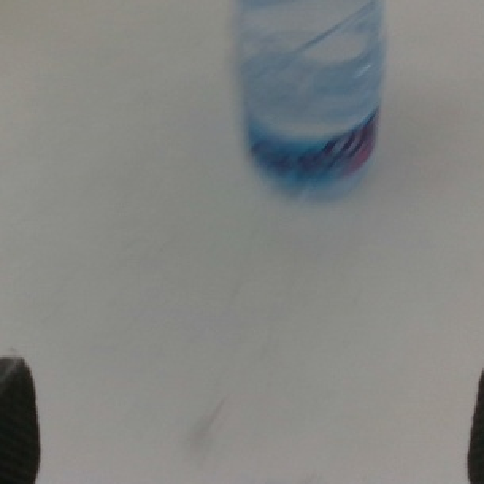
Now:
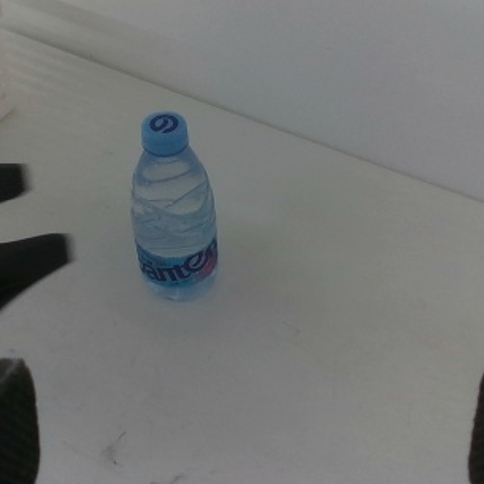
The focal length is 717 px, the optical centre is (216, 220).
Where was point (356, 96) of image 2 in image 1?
out of view
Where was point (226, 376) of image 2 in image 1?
[381, 328]
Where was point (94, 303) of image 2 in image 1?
[180, 198]
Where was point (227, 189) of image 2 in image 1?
[387, 27]
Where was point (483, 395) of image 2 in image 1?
on the gripper
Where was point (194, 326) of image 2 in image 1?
[331, 241]
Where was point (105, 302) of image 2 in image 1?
[196, 197]
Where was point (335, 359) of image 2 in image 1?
out of view
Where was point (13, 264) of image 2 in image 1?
moved
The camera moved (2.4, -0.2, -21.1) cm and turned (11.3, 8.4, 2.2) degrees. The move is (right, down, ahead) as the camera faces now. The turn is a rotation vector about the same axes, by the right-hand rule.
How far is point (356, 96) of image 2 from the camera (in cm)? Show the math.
In image 1: out of view, so can't triangulate
Depth by eye ≈ 67.3 cm
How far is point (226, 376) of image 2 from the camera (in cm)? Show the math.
In image 1: (381, 328)
Lens distortion: small
Without the rotation = (381, 328) rotated by (-11.3, -8.4, -2.2) degrees = (285, 470)
Parallax in y = 470 − 376 = 94 px
Pixels from centre = 470 − 220 = 250 px
Depth = (focal length × move down − pixels from centre × move ahead) ÷ parallax = (717 × (-0.2) − 250 × (-21.1)) ÷ 94 = (-143.4 − (-5275)) ÷ 94 = 5131.6 ÷ 94 = 54.6 cm
